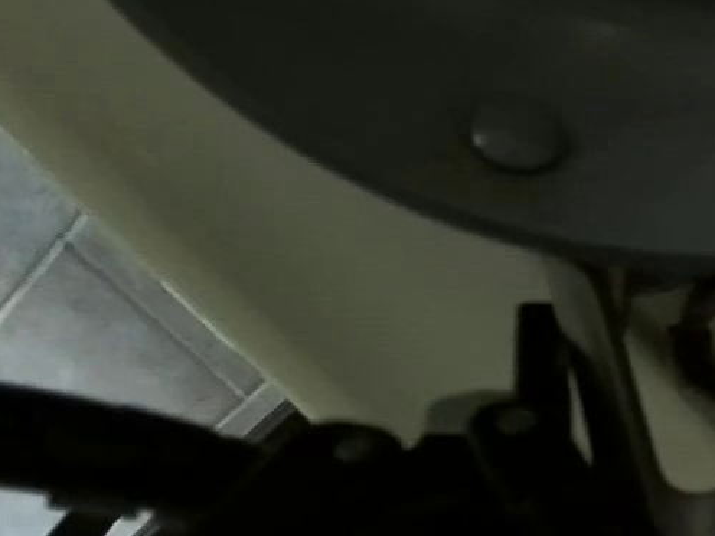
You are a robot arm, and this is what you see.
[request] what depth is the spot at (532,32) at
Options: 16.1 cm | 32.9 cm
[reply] 16.1 cm
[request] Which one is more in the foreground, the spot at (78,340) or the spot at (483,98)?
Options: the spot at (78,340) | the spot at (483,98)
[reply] the spot at (483,98)
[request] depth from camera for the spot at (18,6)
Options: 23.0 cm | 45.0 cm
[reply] 23.0 cm
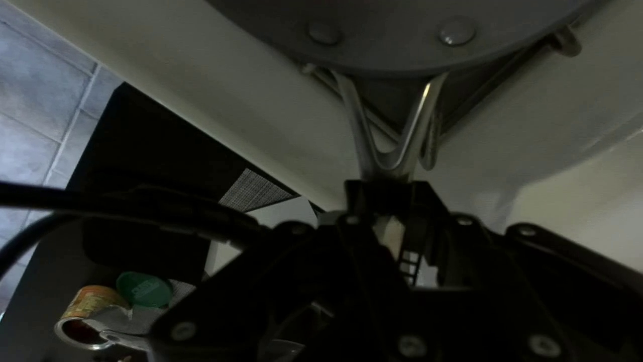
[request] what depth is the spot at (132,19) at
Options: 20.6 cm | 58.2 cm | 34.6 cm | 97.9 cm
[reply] 20.6 cm
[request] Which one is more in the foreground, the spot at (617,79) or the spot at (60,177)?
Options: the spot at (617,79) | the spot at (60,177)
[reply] the spot at (617,79)
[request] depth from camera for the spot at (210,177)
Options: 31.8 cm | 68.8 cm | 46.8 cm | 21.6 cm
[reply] 46.8 cm
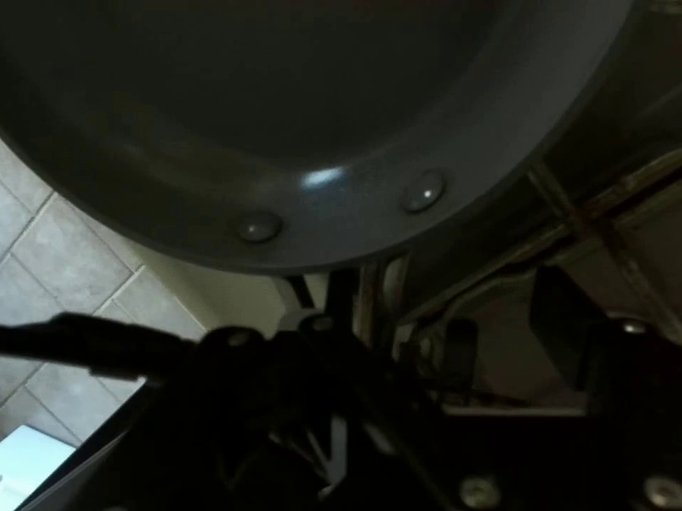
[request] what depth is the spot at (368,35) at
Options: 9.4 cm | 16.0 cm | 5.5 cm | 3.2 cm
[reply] 16.0 cm
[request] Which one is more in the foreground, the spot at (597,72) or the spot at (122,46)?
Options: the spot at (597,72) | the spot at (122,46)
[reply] the spot at (597,72)
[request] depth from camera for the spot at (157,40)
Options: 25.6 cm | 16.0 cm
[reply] 16.0 cm
